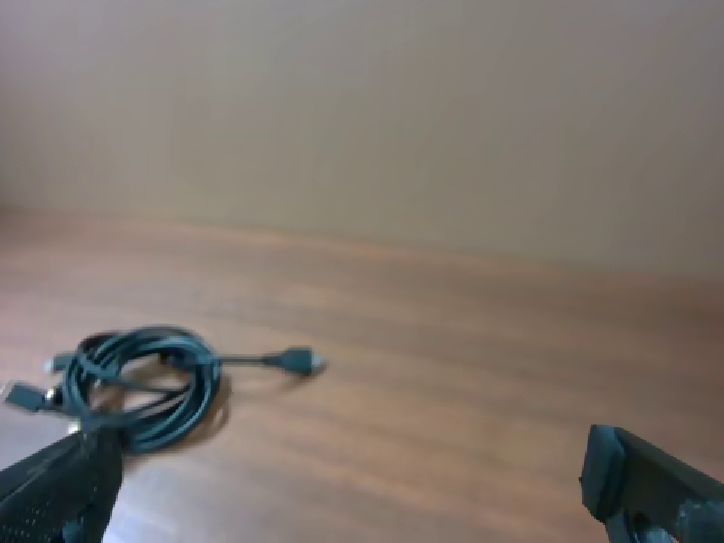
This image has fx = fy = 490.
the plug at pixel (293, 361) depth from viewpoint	0.41 meters.
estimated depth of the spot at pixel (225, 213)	0.74 meters.
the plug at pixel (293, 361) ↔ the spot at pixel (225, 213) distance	0.39 meters.
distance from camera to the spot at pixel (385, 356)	0.44 meters.
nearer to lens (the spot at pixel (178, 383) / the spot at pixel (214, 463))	The spot at pixel (214, 463).
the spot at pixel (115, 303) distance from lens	0.54 meters.
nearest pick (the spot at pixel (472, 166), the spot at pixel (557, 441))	The spot at pixel (557, 441).
